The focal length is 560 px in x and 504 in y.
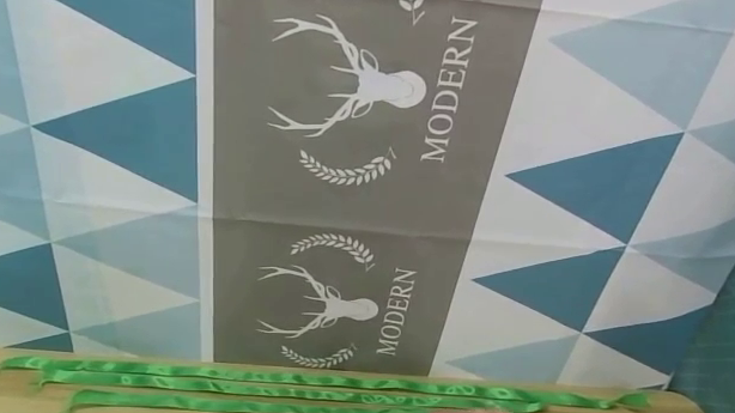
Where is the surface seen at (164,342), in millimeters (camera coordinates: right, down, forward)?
(-273, 204, 714)

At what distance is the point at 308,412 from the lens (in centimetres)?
65.5

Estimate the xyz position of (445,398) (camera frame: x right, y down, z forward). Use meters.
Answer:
(0.103, 0.283, 0.715)

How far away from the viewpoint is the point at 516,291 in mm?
699

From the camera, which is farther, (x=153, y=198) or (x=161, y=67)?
(x=153, y=198)

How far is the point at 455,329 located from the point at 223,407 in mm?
314

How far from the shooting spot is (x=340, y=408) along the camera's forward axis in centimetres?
67.1

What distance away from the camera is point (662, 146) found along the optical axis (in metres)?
0.62

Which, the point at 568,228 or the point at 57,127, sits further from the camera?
the point at 568,228

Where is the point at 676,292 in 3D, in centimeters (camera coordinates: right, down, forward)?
(38.9, 12.4, 71.7)

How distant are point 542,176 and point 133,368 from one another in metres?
0.57

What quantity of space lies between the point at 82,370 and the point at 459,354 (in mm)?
495

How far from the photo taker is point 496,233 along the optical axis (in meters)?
0.66

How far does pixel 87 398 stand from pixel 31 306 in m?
0.16

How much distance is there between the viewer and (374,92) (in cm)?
57.7

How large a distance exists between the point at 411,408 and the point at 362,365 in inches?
3.89

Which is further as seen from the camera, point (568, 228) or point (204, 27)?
point (568, 228)

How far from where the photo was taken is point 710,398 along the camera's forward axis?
2.440 feet

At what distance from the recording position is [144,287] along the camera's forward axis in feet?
2.18

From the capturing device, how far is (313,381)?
2.352ft

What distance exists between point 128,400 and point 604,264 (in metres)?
0.60
